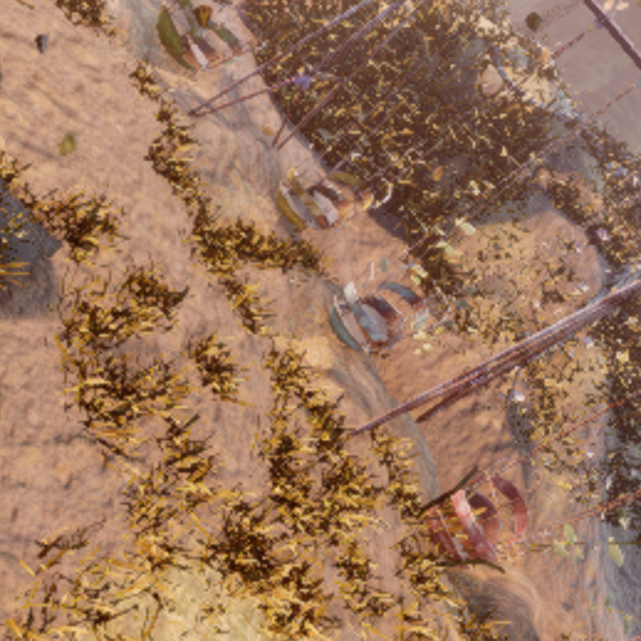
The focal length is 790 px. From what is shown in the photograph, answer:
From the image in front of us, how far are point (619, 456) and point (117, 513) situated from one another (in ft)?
47.2

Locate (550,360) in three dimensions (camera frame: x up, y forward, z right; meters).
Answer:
(-0.71, 18.64, 5.00)

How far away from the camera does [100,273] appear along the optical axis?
8.83 metres

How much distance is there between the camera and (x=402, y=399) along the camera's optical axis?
628 inches

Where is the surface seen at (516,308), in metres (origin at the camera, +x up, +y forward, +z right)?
(0.44, 19.10, 4.42)

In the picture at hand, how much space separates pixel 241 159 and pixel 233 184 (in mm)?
631

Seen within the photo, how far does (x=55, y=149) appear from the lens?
9.32 metres

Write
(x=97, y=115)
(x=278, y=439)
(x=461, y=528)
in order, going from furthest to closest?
(x=461, y=528)
(x=97, y=115)
(x=278, y=439)

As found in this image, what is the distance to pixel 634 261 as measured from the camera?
71.8ft

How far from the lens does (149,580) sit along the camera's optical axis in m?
6.73

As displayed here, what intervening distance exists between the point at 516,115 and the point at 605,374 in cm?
659

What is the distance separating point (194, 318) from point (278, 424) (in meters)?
1.66

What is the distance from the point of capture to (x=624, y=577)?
779 inches

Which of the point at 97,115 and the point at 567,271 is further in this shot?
the point at 567,271

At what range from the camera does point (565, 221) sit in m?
20.6

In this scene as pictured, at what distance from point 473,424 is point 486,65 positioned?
9681mm

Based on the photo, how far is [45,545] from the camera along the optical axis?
6.37 meters

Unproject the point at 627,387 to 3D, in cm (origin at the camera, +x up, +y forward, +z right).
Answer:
(-123, 1802, 637)

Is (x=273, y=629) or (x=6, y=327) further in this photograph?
(x=273, y=629)

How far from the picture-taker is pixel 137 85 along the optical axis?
472 inches

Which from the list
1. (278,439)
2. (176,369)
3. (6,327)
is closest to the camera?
(6,327)

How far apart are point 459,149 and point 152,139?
10.5 meters

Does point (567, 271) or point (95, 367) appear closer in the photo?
point (95, 367)
